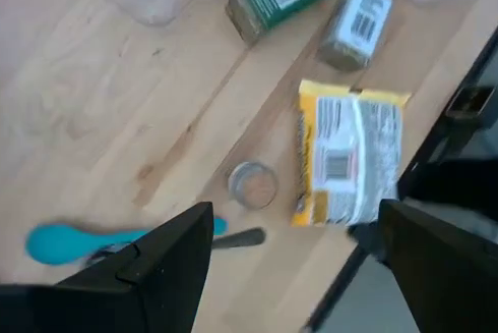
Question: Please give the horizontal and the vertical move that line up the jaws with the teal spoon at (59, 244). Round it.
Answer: You'd go 19 centimetres to the left and 12 centimetres down.

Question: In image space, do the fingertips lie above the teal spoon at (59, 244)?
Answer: Yes.

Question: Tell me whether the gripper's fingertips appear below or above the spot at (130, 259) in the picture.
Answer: The gripper's fingertips appear above the spot at (130, 259) in the picture.

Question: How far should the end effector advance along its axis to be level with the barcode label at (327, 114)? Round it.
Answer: Approximately 22 centimetres.

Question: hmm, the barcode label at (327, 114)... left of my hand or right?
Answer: It's right for the barcode label at (327, 114).

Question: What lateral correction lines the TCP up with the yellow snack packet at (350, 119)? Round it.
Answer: For the yellow snack packet at (350, 119): 7 centimetres to the right.

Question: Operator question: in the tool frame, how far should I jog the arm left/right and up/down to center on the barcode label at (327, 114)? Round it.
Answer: Aligning the claw with the barcode label at (327, 114) in the gripper frame takes 5 centimetres to the right and 2 centimetres down.

